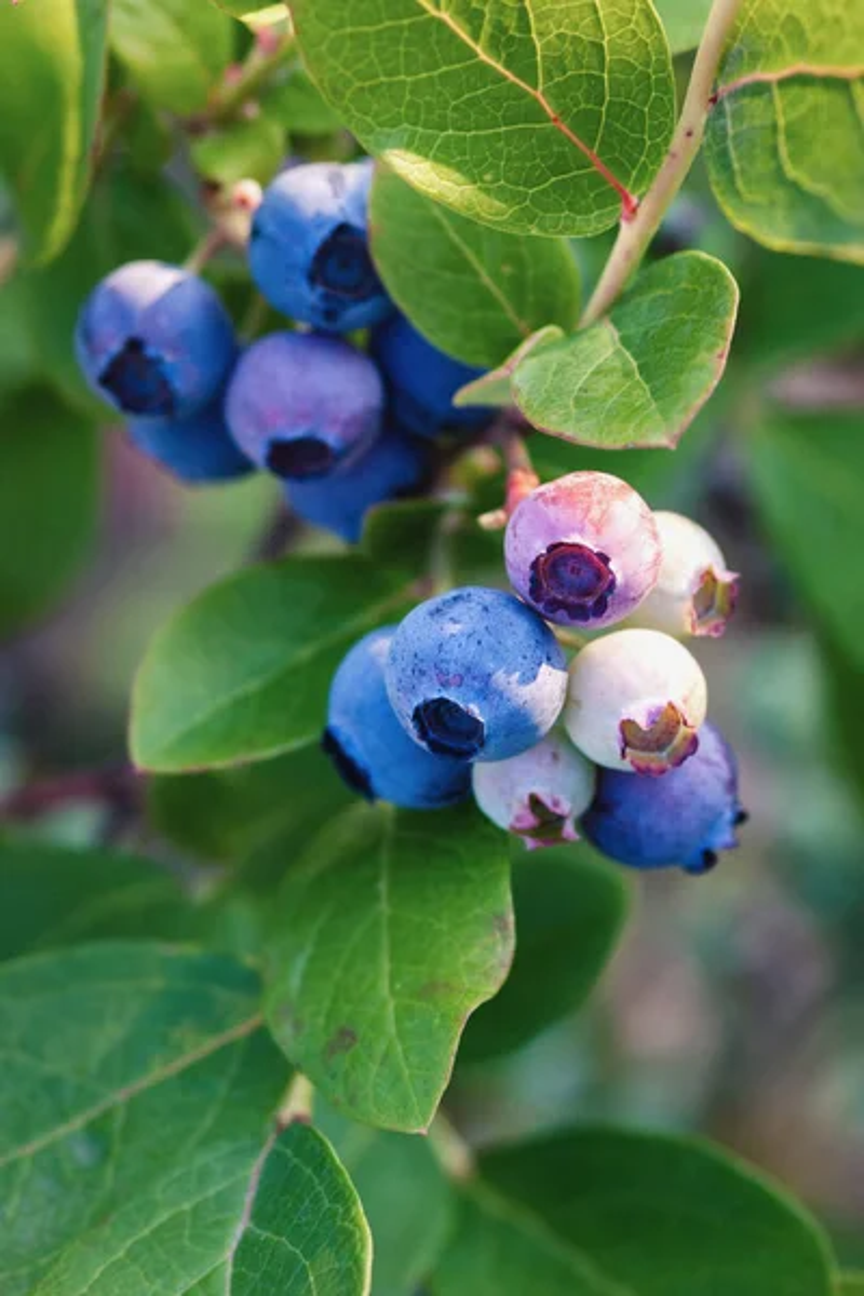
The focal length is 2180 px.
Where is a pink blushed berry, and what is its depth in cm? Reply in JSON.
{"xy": [584, 549], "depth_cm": 17.1}
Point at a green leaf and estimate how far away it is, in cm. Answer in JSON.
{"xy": [387, 957], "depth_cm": 19.1}
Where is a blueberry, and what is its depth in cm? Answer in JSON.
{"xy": [383, 737], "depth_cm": 18.5}
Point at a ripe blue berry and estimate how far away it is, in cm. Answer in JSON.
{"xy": [476, 675], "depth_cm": 17.1}
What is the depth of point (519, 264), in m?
0.199
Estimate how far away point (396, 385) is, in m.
0.207
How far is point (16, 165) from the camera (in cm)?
22.9
